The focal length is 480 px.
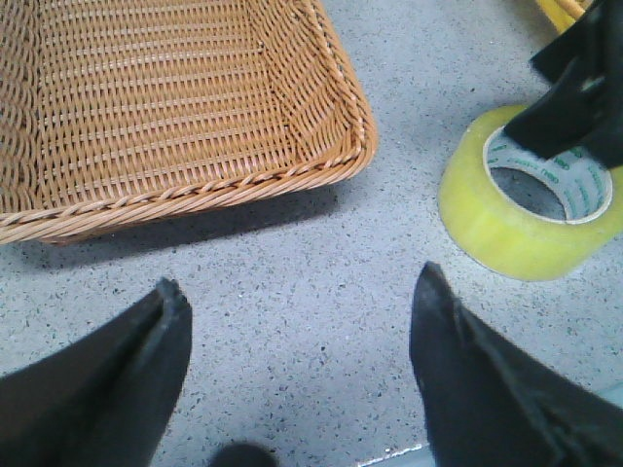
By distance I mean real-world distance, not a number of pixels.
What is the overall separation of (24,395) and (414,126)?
34.7 centimetres

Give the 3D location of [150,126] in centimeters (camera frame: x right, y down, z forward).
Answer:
(-11.3, -5.9, 33.4)

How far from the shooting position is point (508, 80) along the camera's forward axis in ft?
1.36

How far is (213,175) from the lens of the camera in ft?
1.05

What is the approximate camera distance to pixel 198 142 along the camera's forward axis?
0.33m

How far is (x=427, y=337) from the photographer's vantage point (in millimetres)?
102

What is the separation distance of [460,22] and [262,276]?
12.50 inches

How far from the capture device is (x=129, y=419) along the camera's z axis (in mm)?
80

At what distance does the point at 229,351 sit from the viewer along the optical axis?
27.1 centimetres

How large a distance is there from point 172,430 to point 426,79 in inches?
12.73

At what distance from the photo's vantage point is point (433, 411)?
0.322 ft

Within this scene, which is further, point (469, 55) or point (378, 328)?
point (469, 55)

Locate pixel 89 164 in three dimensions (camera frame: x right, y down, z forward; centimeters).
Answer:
(-14.6, -3.1, 31.5)

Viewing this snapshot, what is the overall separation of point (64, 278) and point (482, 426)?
0.888 ft

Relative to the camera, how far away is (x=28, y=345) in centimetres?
26.4

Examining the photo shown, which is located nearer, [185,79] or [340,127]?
[340,127]

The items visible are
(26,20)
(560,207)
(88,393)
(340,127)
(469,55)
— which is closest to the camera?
(88,393)

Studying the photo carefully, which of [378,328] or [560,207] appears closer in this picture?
[378,328]

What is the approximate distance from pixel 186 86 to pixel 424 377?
0.31 meters

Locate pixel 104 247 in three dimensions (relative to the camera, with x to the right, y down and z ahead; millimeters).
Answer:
(-129, 22, 299)

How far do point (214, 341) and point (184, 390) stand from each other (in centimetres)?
3.0

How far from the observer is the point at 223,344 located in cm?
27.3

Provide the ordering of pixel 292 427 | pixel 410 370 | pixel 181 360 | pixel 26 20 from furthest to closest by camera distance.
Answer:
pixel 26 20 > pixel 410 370 > pixel 292 427 > pixel 181 360
